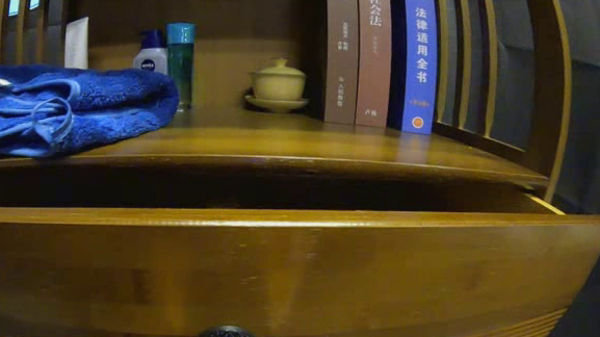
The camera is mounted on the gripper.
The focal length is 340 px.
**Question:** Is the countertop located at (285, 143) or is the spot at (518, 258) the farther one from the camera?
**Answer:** Comparing the countertop located at (285, 143) with the spot at (518, 258), the object at greater depth is the countertop located at (285, 143).

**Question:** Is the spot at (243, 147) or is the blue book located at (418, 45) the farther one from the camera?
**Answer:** Comparing the spot at (243, 147) with the blue book located at (418, 45), the object at greater depth is the blue book located at (418, 45).

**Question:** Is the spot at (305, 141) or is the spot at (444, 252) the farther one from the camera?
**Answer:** Comparing the spot at (305, 141) with the spot at (444, 252), the object at greater depth is the spot at (305, 141).

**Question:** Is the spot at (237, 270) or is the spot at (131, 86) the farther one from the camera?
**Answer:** Comparing the spot at (237, 270) with the spot at (131, 86), the object at greater depth is the spot at (131, 86).

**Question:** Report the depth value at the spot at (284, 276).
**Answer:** The spot at (284, 276) sits 12.3 cm from the camera.

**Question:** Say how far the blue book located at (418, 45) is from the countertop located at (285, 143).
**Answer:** The blue book located at (418, 45) and the countertop located at (285, 143) are 24.0 cm apart.

